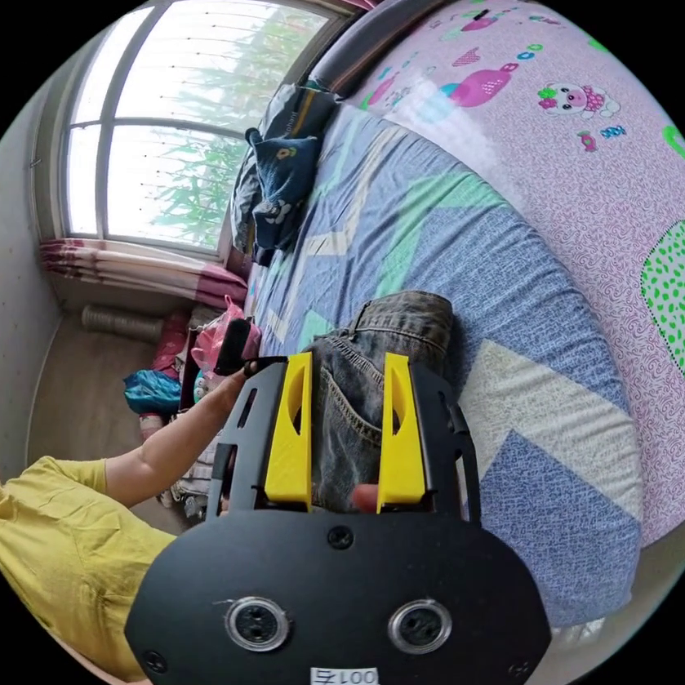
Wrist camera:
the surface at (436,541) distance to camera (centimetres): 3.9
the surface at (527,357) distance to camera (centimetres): 13.5
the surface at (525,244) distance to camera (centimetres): 14.3
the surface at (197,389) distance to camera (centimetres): 98.7
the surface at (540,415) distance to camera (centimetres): 11.8
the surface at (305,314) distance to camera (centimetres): 48.9
